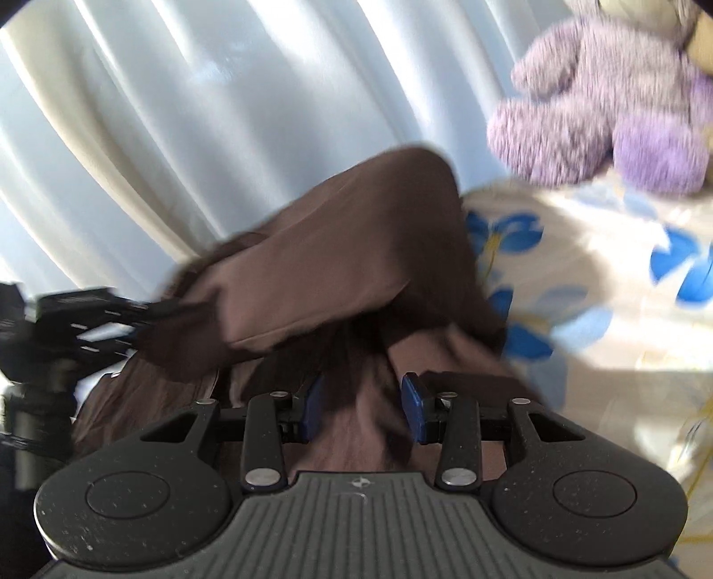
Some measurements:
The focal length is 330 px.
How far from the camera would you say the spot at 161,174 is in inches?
~16.8 in
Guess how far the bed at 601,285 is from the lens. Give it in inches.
~8.2 in
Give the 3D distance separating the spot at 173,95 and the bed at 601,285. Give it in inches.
~22.2 in
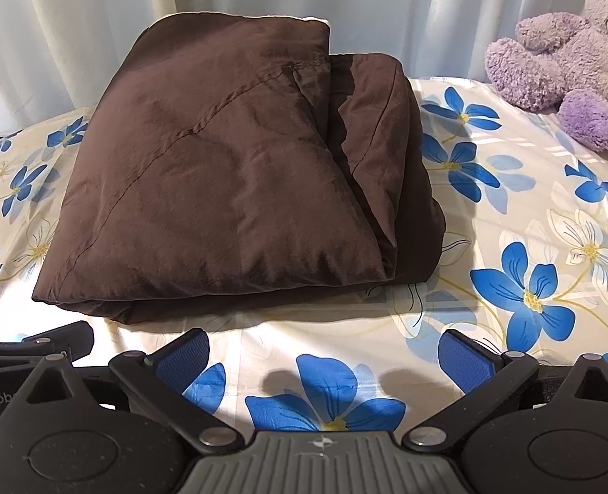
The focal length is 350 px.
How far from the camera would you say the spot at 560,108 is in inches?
~14.4 in
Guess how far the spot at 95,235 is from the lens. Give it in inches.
~8.1 in
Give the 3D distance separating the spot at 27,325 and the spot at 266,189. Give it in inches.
~10.7 in
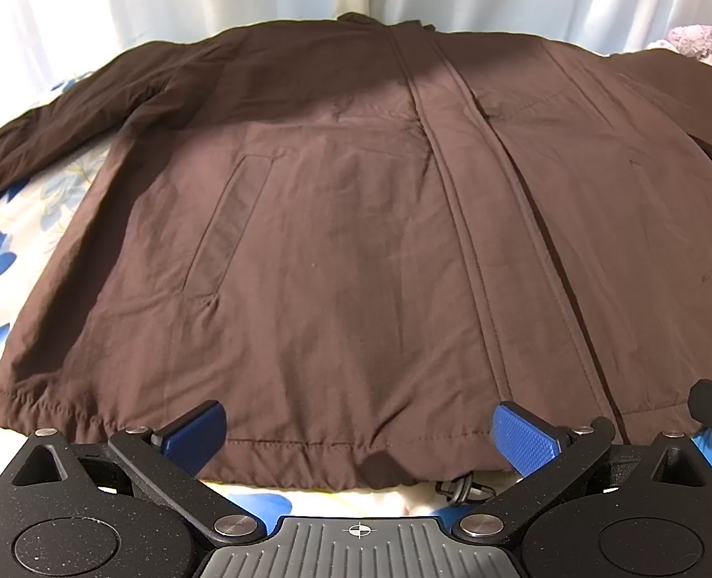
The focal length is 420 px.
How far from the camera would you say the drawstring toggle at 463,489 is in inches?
~7.1 in
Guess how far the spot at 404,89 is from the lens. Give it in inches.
~15.8 in
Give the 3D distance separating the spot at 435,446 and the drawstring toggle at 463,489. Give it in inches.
~1.0 in
